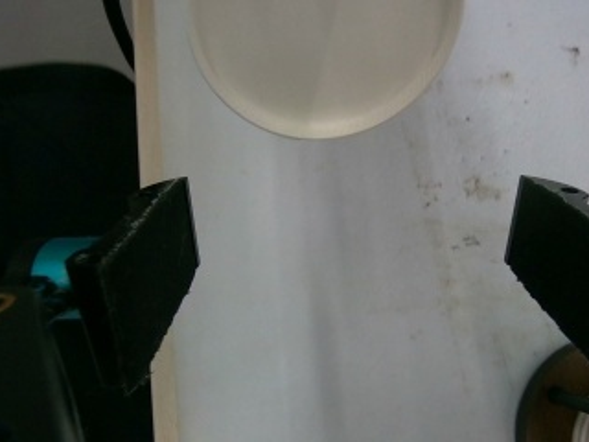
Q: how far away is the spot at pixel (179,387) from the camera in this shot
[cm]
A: That's 19.8 centimetres.
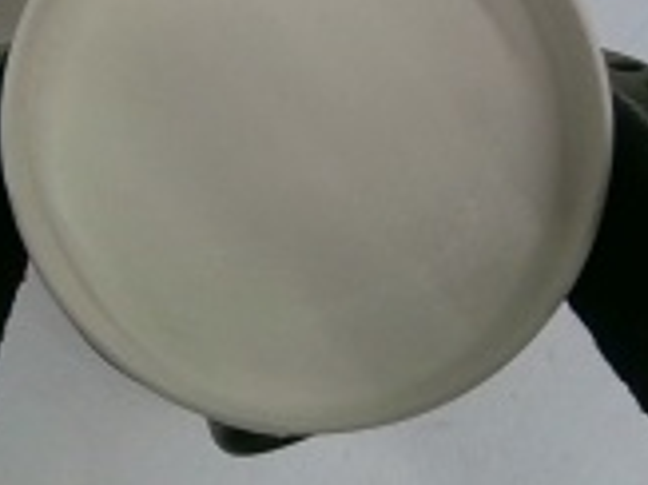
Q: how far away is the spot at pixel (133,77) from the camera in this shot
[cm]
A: That's 9.0 centimetres.
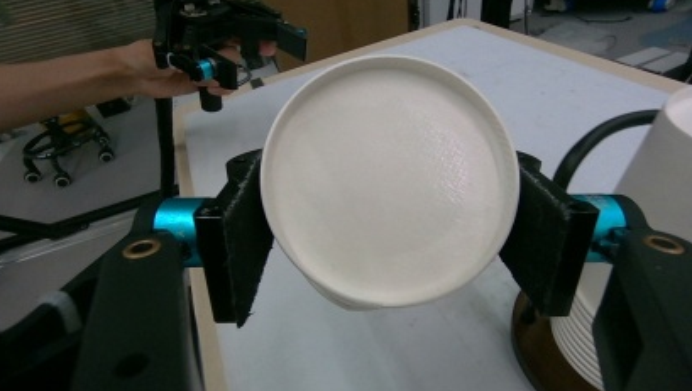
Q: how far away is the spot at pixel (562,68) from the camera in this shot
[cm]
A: That's 47.2 centimetres.
